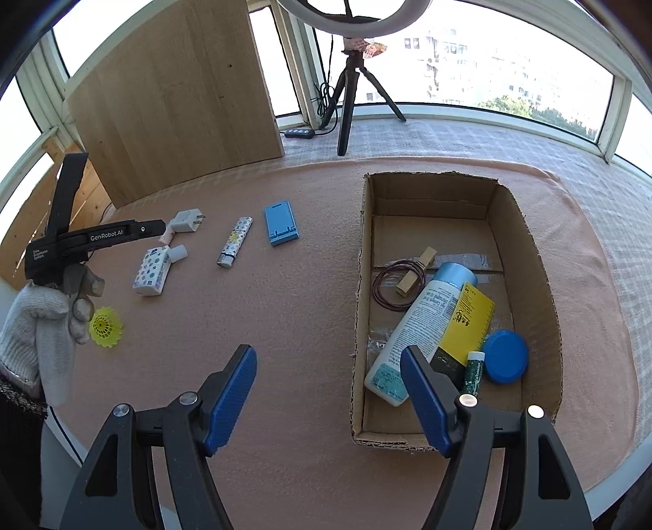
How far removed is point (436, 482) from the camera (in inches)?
5.97

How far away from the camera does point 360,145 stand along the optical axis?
1.330ft

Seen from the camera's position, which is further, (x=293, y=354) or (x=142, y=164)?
(x=142, y=164)

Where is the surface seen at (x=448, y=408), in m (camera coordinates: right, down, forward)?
(0.039, 0.040, 0.068)

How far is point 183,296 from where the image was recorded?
0.987 feet

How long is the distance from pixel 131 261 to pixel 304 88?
0.47 meters

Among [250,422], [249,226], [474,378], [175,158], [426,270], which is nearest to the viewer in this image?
[474,378]

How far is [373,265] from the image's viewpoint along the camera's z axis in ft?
0.86

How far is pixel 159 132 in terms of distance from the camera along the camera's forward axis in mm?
371

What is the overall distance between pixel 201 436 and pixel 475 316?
0.22 m

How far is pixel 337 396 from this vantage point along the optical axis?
0.21 metres

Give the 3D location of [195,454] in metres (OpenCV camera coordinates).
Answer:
(-0.035, 0.046, 0.049)

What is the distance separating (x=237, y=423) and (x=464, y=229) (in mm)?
329

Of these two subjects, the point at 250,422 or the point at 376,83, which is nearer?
the point at 250,422

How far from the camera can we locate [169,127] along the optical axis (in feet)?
1.20

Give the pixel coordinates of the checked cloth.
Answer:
[530, 143]

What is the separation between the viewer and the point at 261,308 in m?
0.27

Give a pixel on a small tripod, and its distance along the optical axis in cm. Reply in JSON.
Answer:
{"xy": [351, 94], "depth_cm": 33.0}
